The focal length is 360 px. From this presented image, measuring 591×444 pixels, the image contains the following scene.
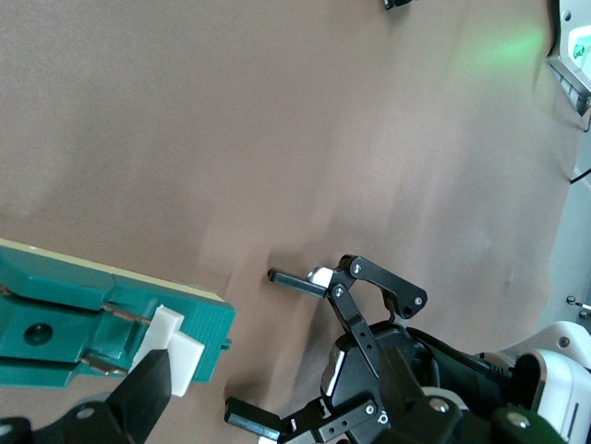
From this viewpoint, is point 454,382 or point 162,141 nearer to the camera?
point 162,141

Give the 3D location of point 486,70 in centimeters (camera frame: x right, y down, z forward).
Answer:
(19.7, -16.0, 37.0)

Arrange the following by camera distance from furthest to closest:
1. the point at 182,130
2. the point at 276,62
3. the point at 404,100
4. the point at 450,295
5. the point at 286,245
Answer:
the point at 450,295
the point at 404,100
the point at 286,245
the point at 276,62
the point at 182,130

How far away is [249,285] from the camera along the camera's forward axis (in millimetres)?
237

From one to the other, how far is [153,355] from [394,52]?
10.80 inches

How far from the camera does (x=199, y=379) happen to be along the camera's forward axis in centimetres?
19.0

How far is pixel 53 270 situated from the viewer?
0.460ft

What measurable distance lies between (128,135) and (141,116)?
0.012 meters

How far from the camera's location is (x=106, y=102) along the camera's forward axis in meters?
0.172

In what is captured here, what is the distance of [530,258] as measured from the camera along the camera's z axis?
1.676 feet

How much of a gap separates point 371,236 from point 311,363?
11.4cm

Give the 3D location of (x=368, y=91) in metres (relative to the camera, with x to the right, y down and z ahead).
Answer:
(0.055, -0.102, 0.275)

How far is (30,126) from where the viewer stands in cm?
15.6

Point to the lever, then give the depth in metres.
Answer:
(175, 356), 0.148 metres

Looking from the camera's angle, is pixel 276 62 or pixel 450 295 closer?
pixel 276 62

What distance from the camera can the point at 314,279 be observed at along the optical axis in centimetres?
23.1

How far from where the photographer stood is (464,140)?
363mm

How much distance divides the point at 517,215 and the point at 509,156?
0.086 m
